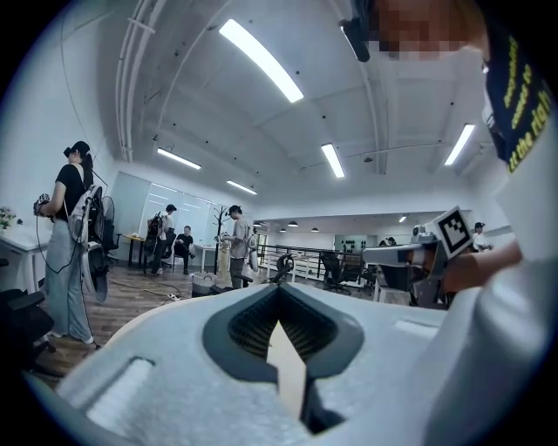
depth of the point at 268,232 (feet): 19.3
dist the point at 268,232 to the point at 347,179 (feet): 12.5
estimated 3D distance, the point at 161,223 to the point at 377,203 (feet): 18.4
sensor-to-point at 341,212 distance (feet): 13.2
closer one (the point at 377,203, the point at 179,287): point at 179,287
